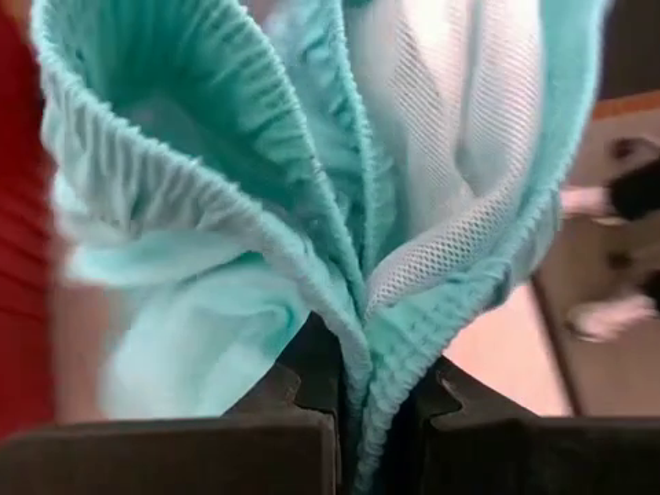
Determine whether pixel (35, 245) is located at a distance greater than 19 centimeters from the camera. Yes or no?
Yes
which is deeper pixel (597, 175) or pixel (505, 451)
pixel (597, 175)
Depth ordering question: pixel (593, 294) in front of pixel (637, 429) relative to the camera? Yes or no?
No
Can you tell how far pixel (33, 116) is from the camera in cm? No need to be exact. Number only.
50
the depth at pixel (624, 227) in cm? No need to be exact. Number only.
143
